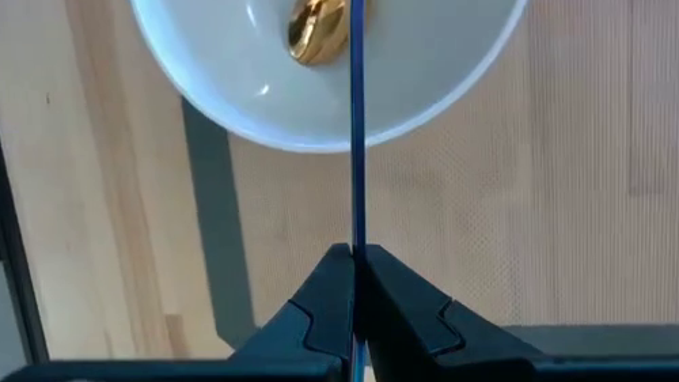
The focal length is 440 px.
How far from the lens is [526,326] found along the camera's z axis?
240 mm

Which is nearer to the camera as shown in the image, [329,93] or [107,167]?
[329,93]

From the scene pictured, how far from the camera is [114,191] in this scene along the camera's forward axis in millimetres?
267

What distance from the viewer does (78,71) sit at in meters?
0.26

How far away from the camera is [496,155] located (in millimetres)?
227

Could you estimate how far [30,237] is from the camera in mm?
284

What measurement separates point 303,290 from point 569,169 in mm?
190

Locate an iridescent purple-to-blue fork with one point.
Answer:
(357, 113)

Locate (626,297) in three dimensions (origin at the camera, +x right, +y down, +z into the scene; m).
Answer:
(0.147, 0.054, 0.229)

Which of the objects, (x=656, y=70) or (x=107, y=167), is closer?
(x=656, y=70)

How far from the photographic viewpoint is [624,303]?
23.0 centimetres

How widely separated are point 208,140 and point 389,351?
198mm

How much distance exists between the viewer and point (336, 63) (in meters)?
0.22

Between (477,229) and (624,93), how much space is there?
0.308ft

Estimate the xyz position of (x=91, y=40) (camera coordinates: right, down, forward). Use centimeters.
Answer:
(-14.5, -8.8, 25.1)

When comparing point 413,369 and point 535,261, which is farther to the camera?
point 535,261

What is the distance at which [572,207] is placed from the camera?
226mm

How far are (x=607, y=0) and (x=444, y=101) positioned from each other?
0.381 feet
